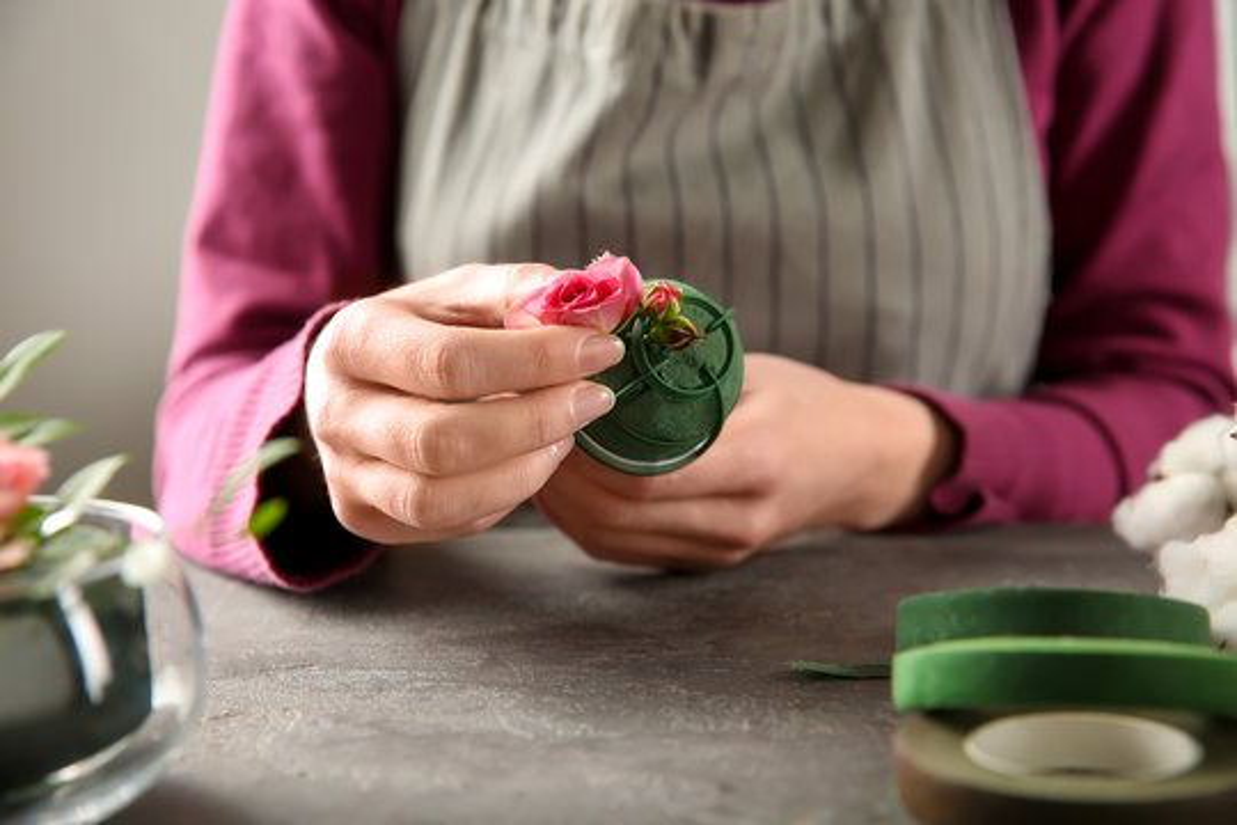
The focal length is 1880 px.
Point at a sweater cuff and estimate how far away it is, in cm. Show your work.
Pixel: (296, 525)
Edge pixels: (276, 349), (285, 587)
Span in pixels = sqrt((285 - 276)^2 + (587 - 349)^2) = 238 px
Actual span ≈ 8.4 cm
Depth = focal length * actual span / span in pixels = 1880 * 8.4 / 238 = 66.4 cm
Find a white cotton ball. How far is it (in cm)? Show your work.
Pixel: (1171, 509)
Edge pixels: (1114, 528), (1224, 496)
Span in pixels = sqrt((1224 - 1114)^2 + (528 - 496)^2) = 115 px
Actual span ≈ 3.8 cm
Depth = focal length * actual span / span in pixels = 1880 * 3.8 / 115 = 62.1 cm
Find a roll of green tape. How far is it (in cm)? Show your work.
Pixel: (1048, 615)
Edge pixels: (899, 615), (1208, 617)
Span in pixels = sqrt((1208 - 899)^2 + (617 - 615)^2) = 309 px
Actual span ≈ 8.7 cm
Depth = focal length * actual span / span in pixels = 1880 * 8.7 / 309 = 52.9 cm
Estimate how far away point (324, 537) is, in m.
0.674
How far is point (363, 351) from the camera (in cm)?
57.0
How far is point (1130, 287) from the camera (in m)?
0.874
